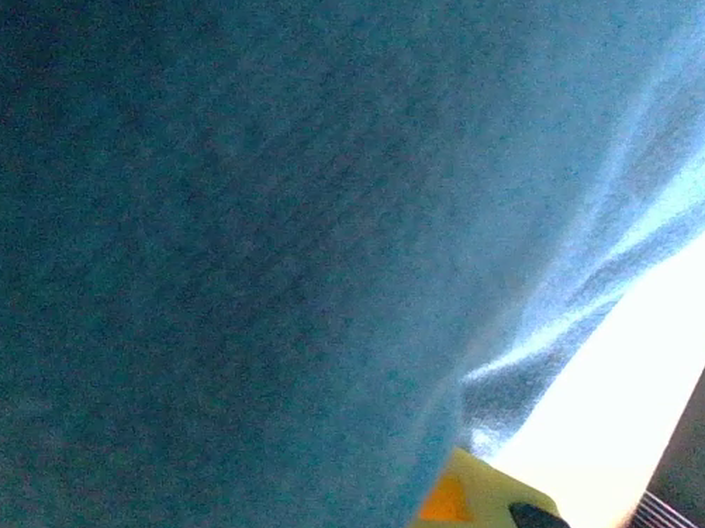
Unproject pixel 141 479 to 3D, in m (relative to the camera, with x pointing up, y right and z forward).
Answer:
(-0.023, -0.023, 0.059)

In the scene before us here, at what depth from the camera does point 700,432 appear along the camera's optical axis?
51.2cm

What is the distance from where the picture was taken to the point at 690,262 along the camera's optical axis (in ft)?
0.84

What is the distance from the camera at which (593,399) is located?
26.1cm

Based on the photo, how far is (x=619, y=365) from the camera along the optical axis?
264 millimetres

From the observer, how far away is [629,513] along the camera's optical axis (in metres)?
0.65

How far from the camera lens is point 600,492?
1.388 feet

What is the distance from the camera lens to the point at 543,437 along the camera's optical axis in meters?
0.24

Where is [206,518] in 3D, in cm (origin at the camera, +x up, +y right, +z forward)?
(-2.8, -1.6, 6.0)

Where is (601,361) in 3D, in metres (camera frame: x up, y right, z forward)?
(-0.041, 0.104, 0.238)

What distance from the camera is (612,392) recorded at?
0.931 feet

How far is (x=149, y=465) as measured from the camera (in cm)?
5.9
